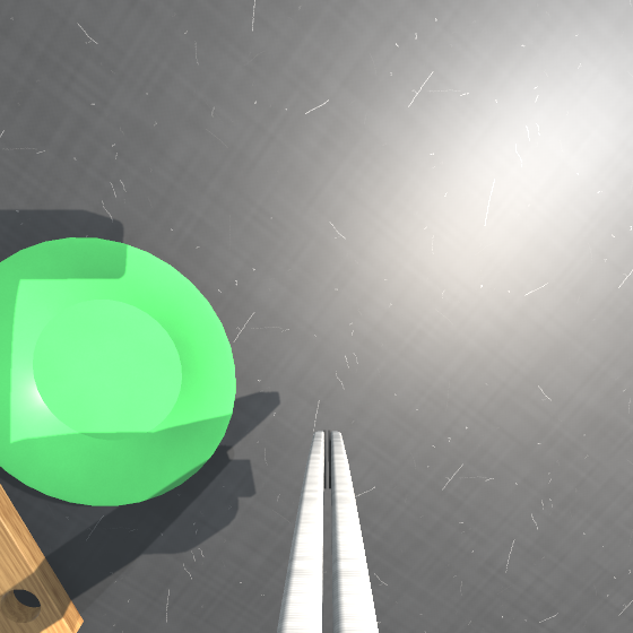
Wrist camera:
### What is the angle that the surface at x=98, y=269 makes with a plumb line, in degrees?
69 deg

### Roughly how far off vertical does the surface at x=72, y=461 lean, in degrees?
68 deg

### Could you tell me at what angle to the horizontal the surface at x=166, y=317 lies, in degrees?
29 deg

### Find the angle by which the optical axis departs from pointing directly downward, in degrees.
10 deg

